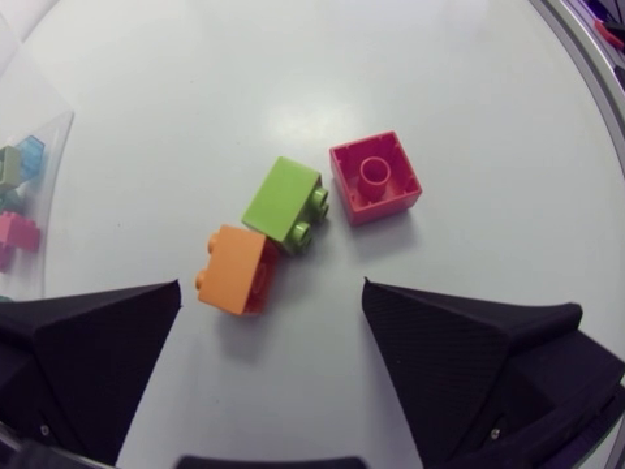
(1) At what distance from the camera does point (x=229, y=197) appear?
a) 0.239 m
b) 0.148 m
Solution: b
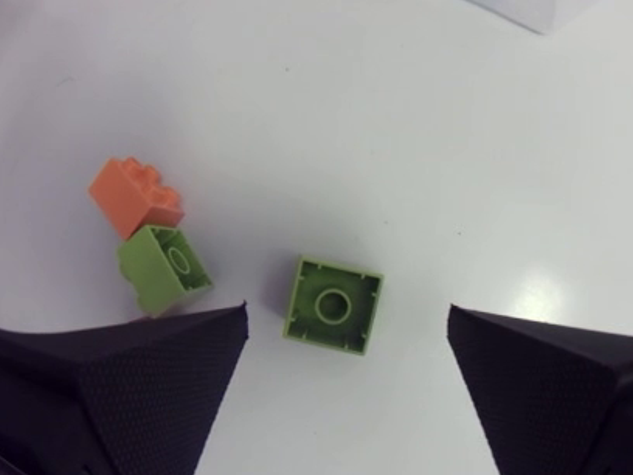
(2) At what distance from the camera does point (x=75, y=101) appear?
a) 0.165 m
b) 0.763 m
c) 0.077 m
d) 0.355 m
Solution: a
